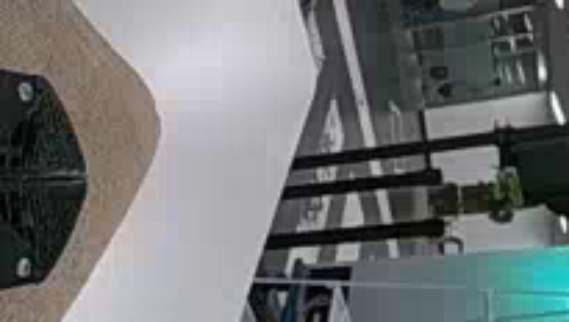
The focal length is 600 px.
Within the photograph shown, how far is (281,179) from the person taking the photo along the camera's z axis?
27.16 inches

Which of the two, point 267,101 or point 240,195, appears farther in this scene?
point 267,101

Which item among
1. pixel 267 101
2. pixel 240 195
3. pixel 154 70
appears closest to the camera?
pixel 154 70

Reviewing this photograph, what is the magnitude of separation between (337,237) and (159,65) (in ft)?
6.330

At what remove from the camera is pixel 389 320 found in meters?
2.502

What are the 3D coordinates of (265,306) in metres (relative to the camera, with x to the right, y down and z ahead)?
(-0.091, 0.674, 2.771)

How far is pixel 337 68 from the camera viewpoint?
5.169 metres

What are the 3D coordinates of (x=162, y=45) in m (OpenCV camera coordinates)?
(-0.094, -0.089, 0.468)

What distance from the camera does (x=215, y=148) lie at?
536 mm

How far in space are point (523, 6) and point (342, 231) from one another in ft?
23.340

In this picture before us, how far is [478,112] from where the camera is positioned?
8914 millimetres

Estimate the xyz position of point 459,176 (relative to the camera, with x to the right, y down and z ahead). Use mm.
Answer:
(2930, 261, 10102)

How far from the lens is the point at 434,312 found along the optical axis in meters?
2.467

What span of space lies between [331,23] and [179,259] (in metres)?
4.942

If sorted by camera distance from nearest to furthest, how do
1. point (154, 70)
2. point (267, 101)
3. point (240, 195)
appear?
point (154, 70) → point (240, 195) → point (267, 101)

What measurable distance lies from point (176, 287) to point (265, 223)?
19.0cm

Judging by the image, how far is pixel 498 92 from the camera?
8.834 m

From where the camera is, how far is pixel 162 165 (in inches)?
17.64

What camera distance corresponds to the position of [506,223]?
33.508ft

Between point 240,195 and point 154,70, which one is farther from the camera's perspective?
point 240,195

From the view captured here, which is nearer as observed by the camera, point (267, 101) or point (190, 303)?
point (190, 303)

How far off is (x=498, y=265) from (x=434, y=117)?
6.590 m

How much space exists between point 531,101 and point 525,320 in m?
6.997
